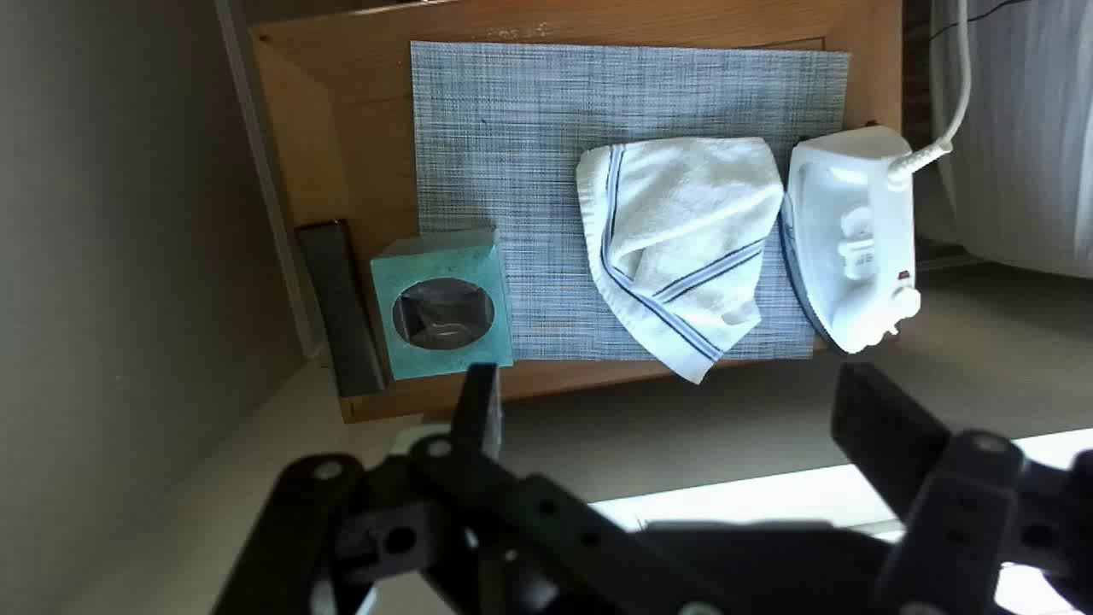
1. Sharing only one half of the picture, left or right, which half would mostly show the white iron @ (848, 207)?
Right
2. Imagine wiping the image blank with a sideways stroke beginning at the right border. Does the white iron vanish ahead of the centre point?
Yes
